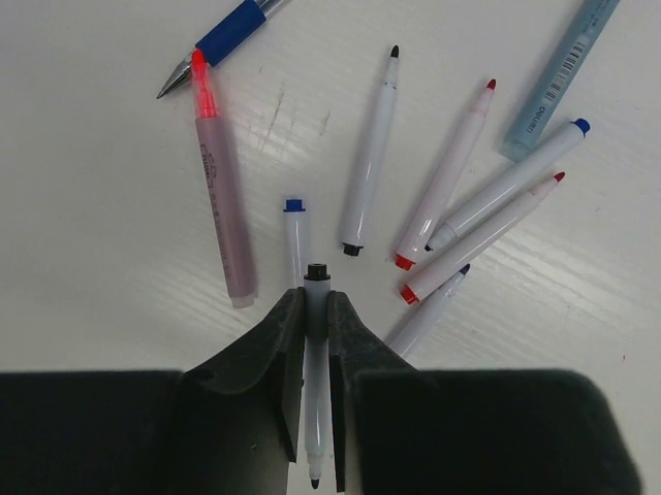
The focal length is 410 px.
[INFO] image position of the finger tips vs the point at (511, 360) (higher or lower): higher
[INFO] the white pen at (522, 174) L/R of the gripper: right
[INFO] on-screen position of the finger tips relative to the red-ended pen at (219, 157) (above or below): below
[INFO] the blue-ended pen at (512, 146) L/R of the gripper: right
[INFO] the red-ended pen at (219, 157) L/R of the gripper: left
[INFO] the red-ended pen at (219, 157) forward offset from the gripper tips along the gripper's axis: 0.05 m
